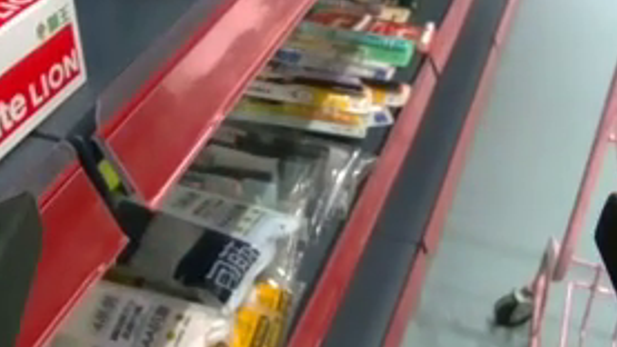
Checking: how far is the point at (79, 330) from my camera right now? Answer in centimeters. Approximately 65cm.
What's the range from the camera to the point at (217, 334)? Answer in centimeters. Approximately 65cm.
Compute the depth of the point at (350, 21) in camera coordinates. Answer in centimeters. Approximately 123cm.
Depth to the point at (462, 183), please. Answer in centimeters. Approximately 169cm.
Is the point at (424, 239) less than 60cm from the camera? No.
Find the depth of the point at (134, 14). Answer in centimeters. Approximately 36cm.
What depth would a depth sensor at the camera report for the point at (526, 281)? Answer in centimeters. Approximately 149cm.
